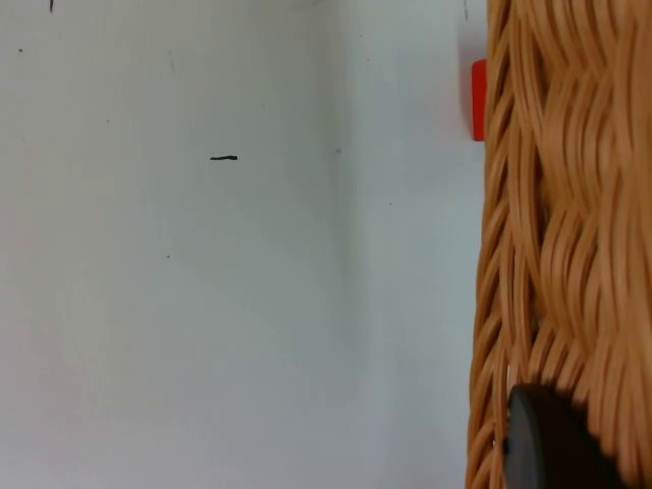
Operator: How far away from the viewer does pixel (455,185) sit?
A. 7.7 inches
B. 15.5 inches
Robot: B
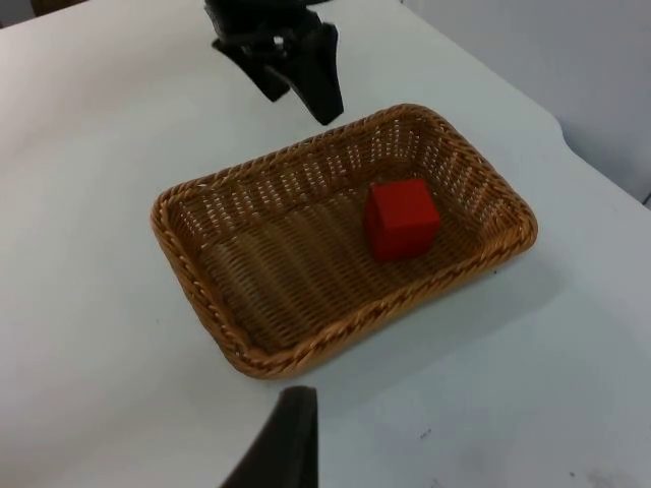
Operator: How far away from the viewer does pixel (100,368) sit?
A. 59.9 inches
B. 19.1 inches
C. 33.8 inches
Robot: B
